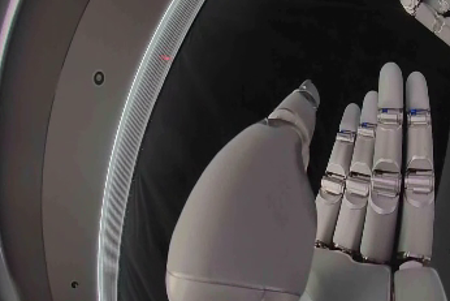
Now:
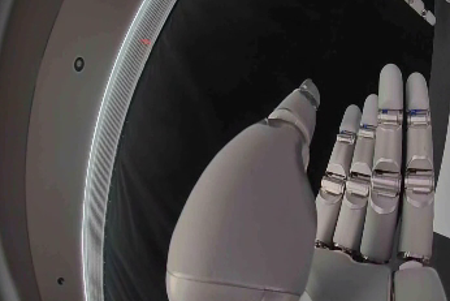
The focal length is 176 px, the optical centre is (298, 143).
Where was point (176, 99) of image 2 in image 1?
[195, 117]
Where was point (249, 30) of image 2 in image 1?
[268, 50]
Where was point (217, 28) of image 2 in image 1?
[236, 46]
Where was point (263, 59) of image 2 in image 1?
[283, 80]
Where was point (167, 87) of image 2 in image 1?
[186, 104]
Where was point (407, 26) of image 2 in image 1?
[426, 44]
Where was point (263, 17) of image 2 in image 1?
[282, 37]
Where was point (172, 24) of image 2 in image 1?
[190, 40]
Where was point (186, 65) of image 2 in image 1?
[205, 83]
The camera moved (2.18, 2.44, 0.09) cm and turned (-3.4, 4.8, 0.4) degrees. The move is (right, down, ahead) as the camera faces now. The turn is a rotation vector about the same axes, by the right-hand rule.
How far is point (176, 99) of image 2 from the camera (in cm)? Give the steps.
Match in image 1: (195, 117)
Lens distortion: too large to triangulate
Depth by eye ~ 67.6 cm
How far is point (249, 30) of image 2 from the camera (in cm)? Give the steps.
Match in image 1: (268, 50)
Lens distortion: too large to triangulate
Depth by eye ~ 64.7 cm
